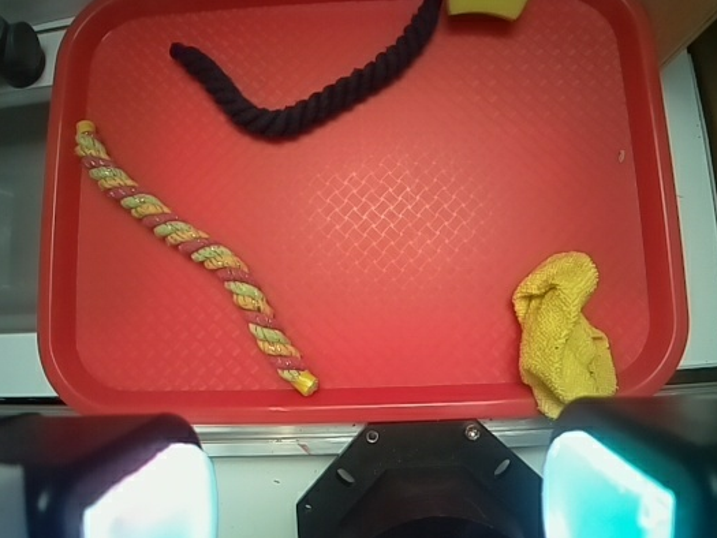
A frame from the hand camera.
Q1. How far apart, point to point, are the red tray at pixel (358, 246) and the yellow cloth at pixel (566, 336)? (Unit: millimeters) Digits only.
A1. 146

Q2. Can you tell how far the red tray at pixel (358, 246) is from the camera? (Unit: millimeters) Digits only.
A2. 313

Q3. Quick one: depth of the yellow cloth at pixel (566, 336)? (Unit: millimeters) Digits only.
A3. 276

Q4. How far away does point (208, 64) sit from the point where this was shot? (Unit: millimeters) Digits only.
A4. 330

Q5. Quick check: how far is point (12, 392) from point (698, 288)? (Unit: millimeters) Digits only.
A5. 519

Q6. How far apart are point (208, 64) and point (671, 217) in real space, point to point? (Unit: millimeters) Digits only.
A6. 346

